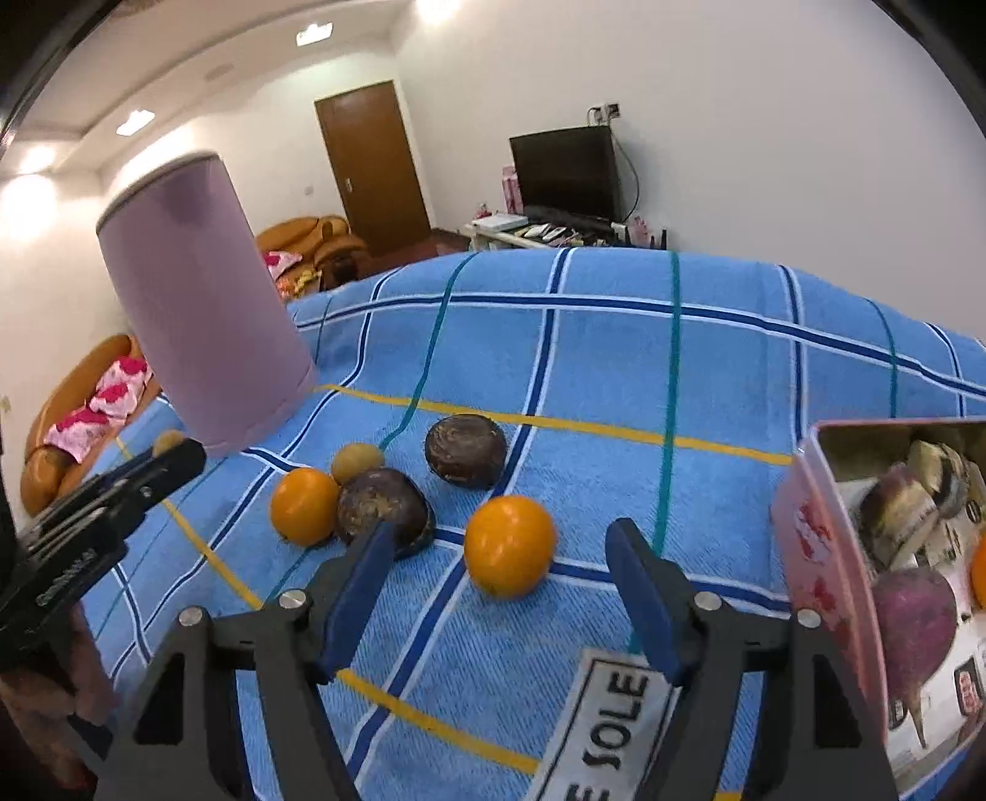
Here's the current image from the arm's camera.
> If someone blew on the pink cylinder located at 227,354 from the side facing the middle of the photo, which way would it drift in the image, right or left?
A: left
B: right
A
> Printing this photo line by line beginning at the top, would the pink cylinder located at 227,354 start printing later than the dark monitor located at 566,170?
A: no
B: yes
B
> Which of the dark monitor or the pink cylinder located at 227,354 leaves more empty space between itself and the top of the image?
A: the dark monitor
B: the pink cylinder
B
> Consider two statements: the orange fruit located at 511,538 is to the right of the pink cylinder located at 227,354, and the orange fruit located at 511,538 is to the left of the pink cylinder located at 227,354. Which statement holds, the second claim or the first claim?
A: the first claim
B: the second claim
A
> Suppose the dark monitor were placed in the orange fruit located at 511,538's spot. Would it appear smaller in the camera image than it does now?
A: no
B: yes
A
